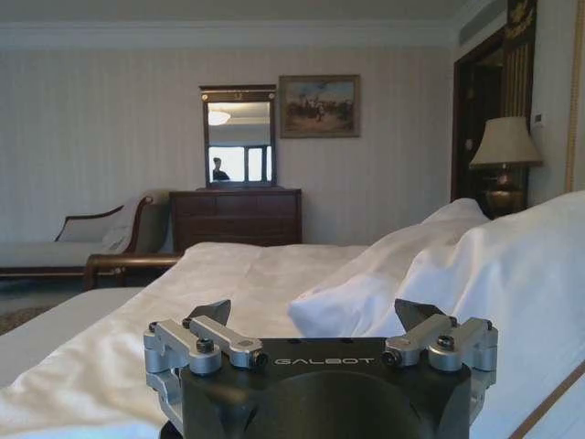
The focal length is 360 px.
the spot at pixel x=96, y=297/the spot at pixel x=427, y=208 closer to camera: spot at pixel x=96, y=297
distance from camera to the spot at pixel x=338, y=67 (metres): 3.5
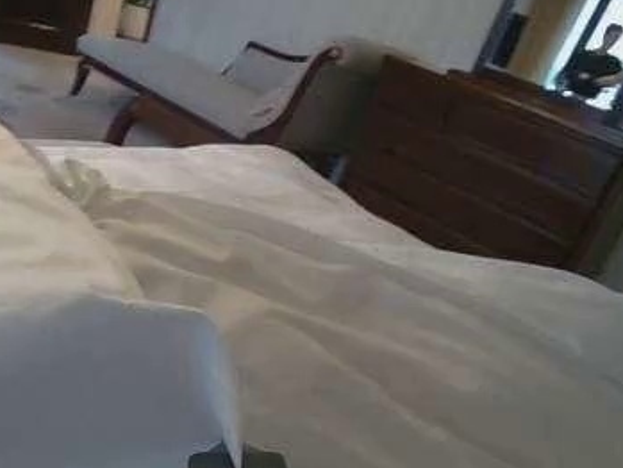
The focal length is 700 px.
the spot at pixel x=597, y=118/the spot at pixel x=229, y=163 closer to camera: spot at pixel x=229, y=163
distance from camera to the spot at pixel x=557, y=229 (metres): 2.9
